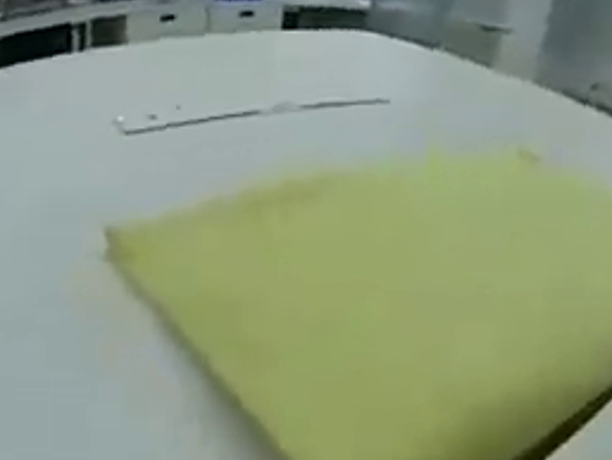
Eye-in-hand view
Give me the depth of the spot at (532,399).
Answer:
Roughly 16.4 cm from the viewpoint.
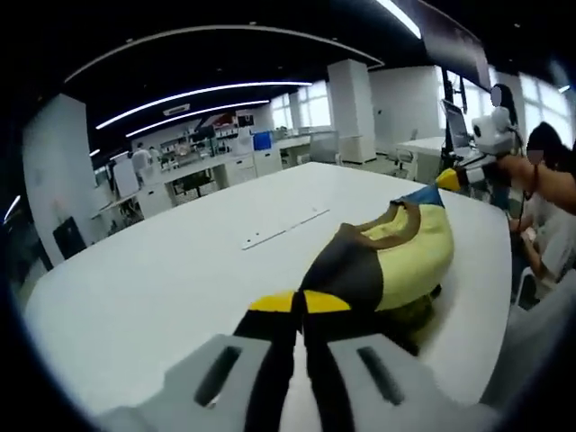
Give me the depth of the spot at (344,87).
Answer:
Roughly 381.3 cm from the viewpoint.
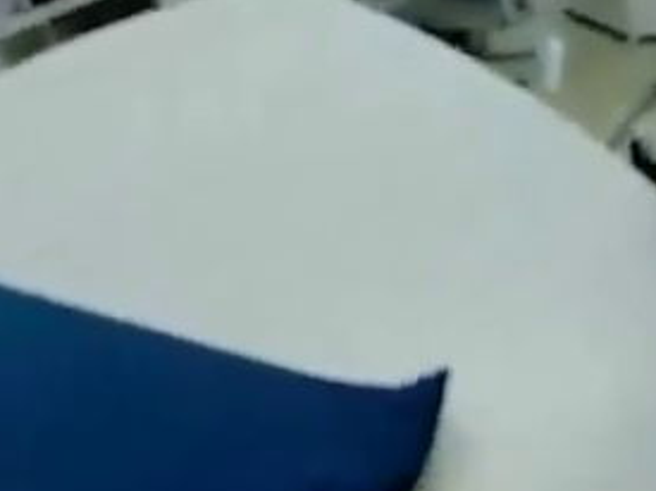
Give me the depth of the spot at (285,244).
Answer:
Roughly 22.5 cm from the viewpoint.
